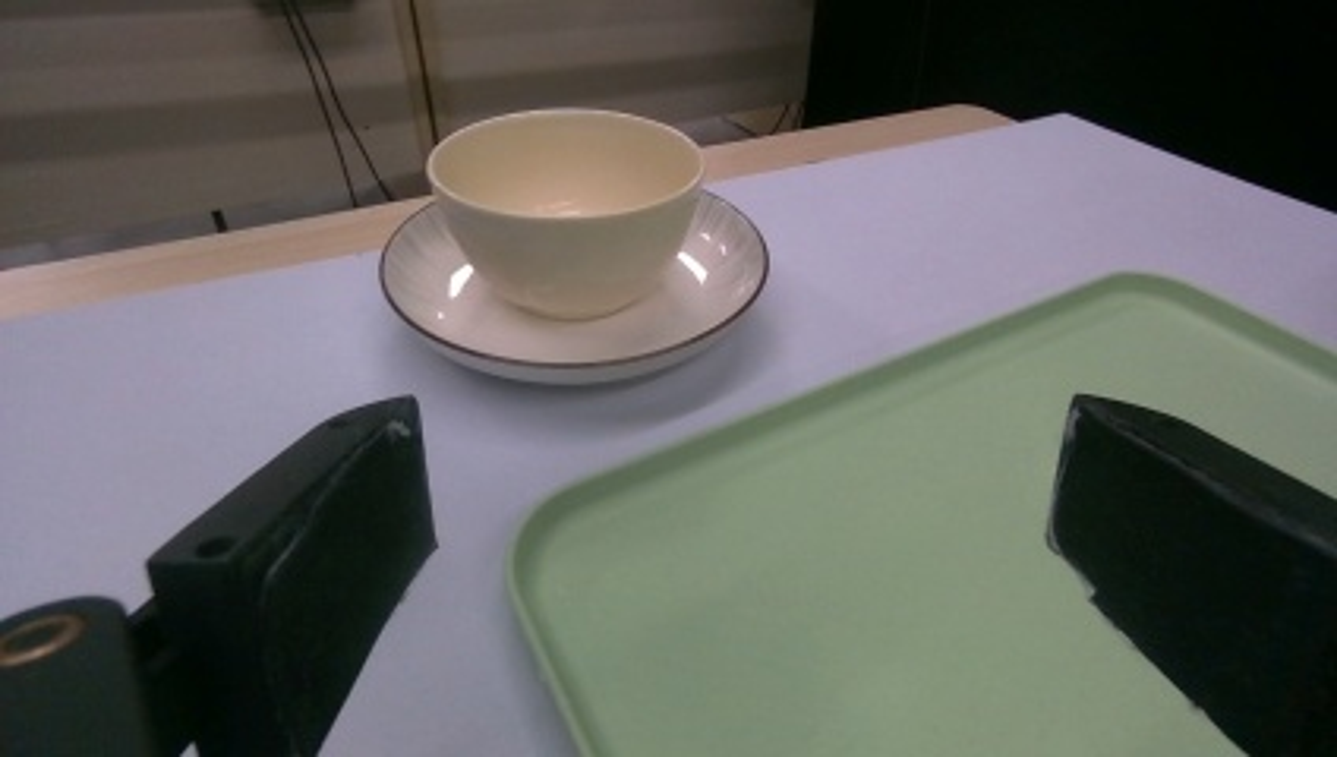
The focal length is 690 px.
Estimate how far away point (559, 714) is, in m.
0.19
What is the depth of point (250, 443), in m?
0.27
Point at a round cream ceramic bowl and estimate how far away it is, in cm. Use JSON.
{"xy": [562, 184], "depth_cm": 35.7}
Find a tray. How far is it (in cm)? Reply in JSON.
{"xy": [796, 591], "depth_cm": 22.2}
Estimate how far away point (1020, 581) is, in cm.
22.9
